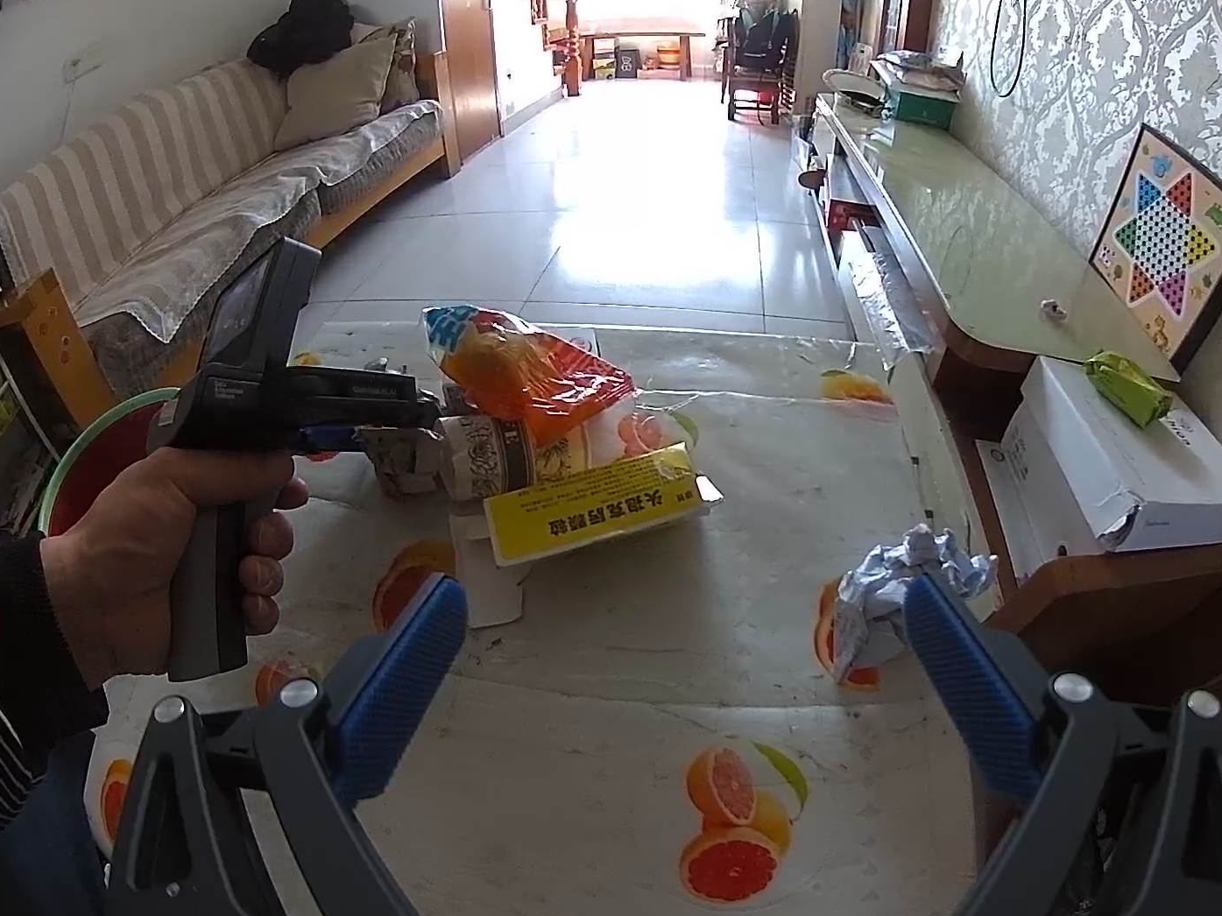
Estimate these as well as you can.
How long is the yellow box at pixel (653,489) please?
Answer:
Tip to tip, the yellow box at pixel (653,489) measures about 108 millimetres.
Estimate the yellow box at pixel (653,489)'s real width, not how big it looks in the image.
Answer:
To fit around the yellow box at pixel (653,489), the fingers should spread 36 millimetres.
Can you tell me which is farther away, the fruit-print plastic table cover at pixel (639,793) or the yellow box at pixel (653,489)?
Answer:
Of the fruit-print plastic table cover at pixel (639,793) and the yellow box at pixel (653,489), the one with the larger depth is the yellow box.
